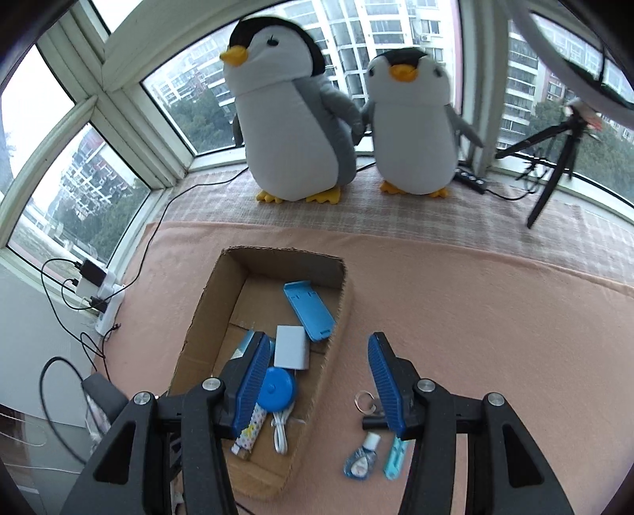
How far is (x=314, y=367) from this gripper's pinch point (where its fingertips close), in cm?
14.9

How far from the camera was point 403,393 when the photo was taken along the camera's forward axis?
0.073m

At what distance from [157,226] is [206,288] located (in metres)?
0.360

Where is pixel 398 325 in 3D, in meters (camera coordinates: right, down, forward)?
(0.090, 0.056, 0.264)

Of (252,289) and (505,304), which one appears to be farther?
(252,289)

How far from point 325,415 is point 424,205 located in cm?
30.9

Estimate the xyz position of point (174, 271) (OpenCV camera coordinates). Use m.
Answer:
(-0.270, -0.008, 0.406)

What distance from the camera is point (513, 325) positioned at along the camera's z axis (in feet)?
0.720

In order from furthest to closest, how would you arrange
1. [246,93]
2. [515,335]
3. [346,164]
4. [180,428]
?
[346,164], [246,93], [515,335], [180,428]

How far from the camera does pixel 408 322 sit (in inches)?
10.31

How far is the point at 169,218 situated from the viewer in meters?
0.498

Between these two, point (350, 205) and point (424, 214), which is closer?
point (424, 214)

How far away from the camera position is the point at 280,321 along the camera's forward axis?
298 millimetres

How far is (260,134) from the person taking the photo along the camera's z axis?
0.292 metres

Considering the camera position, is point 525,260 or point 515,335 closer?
point 515,335

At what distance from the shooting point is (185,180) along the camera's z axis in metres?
0.555

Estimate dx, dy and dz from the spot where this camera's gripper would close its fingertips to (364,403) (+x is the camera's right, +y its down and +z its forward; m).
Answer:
(0.048, 0.101, 0.106)

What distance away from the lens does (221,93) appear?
0.429 m

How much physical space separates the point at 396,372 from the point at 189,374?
27.5 cm

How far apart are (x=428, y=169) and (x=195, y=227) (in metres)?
0.423

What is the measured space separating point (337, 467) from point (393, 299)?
0.207 meters

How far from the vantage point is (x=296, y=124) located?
0.897 ft

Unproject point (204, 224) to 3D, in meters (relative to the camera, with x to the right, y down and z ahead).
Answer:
(-0.222, -0.099, 0.434)

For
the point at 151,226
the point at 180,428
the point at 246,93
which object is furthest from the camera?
the point at 151,226

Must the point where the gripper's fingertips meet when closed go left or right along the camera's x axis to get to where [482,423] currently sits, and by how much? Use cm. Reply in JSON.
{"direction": "right", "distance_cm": 5.3}

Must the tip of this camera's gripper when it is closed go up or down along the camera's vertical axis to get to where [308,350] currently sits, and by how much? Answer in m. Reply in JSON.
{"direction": "down", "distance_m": 0.046}

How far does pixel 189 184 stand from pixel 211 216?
19.4 cm
